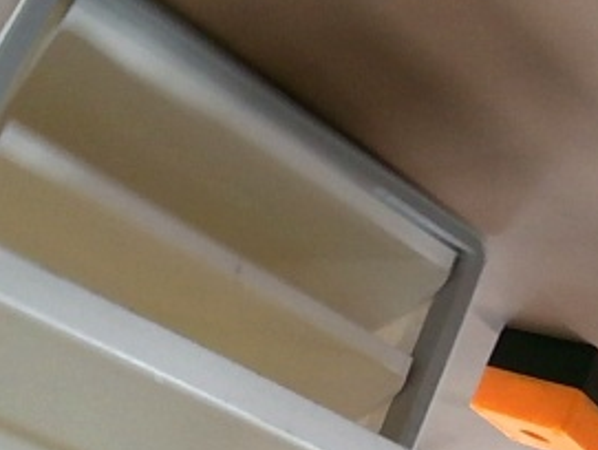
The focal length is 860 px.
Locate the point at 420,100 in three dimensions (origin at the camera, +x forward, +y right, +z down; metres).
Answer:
(0.383, 0.054, -0.055)

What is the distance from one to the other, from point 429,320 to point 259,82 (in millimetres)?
170

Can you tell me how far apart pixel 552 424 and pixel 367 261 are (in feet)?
0.566

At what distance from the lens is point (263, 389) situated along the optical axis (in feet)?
0.984

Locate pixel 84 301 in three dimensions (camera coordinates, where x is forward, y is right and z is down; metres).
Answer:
(0.276, -0.070, 0.025)

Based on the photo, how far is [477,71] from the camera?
1.120 feet

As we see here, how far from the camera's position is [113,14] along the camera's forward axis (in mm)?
394

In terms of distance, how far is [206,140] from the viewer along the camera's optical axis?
0.454m

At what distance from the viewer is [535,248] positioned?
475mm

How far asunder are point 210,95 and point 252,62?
27mm

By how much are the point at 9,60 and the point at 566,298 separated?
344 millimetres

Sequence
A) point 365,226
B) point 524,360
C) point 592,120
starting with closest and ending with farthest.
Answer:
point 592,120 → point 365,226 → point 524,360

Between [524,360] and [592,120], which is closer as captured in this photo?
[592,120]

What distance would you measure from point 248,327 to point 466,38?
20.0cm

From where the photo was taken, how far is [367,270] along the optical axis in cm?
53.7

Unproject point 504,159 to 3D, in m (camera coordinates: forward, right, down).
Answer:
(0.397, 0.094, -0.030)

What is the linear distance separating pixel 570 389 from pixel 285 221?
0.229 metres

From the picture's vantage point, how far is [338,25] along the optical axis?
14.11 inches

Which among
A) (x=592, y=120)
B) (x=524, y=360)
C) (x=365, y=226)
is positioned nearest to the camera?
(x=592, y=120)

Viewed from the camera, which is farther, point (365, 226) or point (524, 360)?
point (524, 360)

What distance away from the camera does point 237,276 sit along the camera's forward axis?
42.5cm

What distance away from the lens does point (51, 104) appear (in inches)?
16.09
